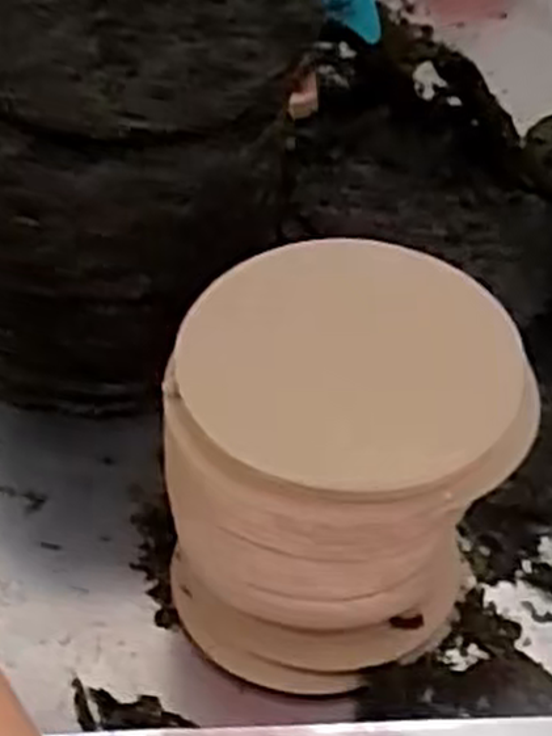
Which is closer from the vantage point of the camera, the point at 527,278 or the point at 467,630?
the point at 467,630

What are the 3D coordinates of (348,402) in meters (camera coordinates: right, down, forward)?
(0.036, 0.018, 0.523)

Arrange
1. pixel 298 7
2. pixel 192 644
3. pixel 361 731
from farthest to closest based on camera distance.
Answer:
pixel 298 7 > pixel 192 644 > pixel 361 731

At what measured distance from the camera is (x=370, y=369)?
19.91 inches

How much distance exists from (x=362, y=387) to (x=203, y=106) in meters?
0.161

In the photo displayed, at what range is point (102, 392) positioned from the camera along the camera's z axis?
1.976 feet

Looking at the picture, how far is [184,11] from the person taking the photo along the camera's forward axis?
0.576 meters

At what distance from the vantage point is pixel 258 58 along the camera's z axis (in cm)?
54.3

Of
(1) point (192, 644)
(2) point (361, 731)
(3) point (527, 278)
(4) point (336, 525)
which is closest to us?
(4) point (336, 525)

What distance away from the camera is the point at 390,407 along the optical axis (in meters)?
0.519

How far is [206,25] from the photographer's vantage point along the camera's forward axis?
56.7 centimetres

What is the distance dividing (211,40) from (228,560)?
0.915ft

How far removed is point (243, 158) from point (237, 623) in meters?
0.233

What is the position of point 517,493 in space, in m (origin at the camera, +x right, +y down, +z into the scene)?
(0.133, 0.070, 0.567)

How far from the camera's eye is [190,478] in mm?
420

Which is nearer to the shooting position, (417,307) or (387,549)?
(387,549)

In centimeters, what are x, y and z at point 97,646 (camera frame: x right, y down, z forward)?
(-9.0, 14.0, 50.1)

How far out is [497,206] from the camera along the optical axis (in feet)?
2.499

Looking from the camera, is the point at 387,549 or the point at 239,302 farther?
the point at 239,302

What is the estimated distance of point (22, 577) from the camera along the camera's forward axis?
528 millimetres

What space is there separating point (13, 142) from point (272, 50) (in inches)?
5.53

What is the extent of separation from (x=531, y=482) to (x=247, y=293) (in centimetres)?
20.0

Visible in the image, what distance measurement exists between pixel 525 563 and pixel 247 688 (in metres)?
0.171
